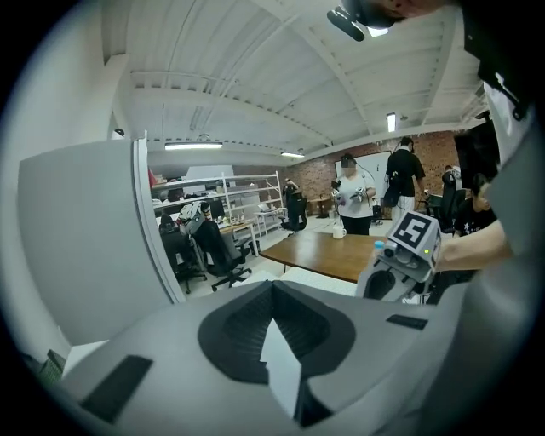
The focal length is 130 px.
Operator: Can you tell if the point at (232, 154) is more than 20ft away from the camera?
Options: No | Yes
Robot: No
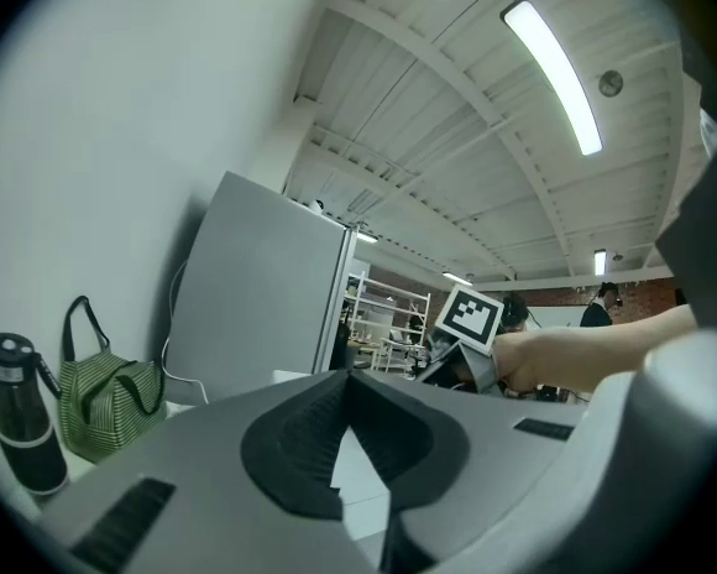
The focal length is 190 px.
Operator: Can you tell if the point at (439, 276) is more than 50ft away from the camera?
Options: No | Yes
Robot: No
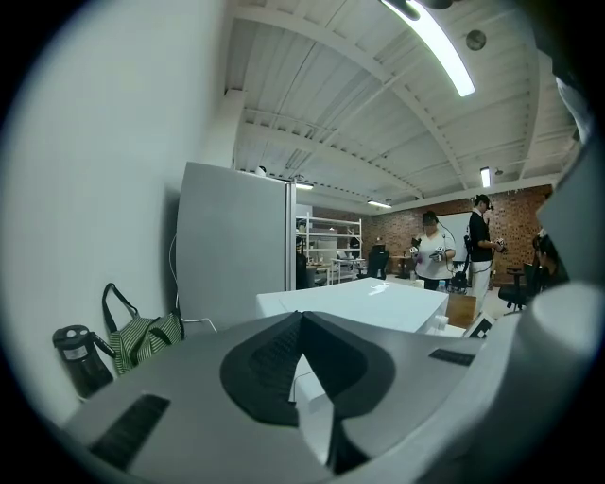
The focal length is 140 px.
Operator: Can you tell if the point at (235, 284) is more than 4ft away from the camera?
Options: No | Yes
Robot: No
